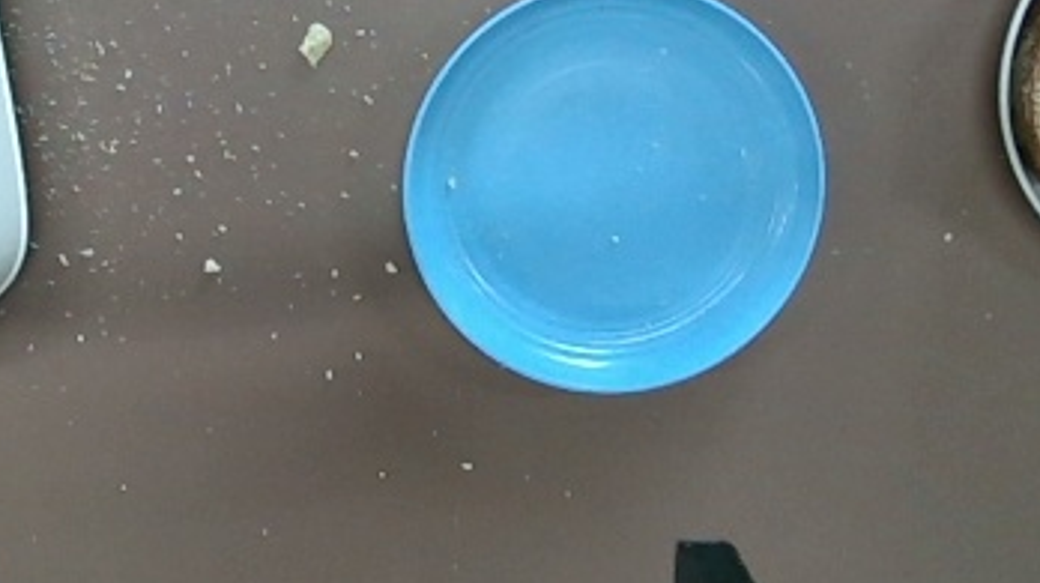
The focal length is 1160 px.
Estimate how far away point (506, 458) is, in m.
0.586
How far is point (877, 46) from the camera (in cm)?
56.0
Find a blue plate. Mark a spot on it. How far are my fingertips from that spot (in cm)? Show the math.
Where the fingertips would meet: pixel (337, 567), depth ≈ 16.4 cm
Blue plate: pixel (617, 153), depth ≈ 56.0 cm
Ahead = object depth − fingertip depth = 56.0 − 16.4 = 39.6 cm
Right of the fingertips ≈ 11.0 cm
Down from the fingertips ≈ -5.0 cm
Total distance = √(ahead² + right² + down²) = √(39.6² + 11.0² + (-5.0)²) = 41.4 cm
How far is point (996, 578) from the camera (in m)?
0.591
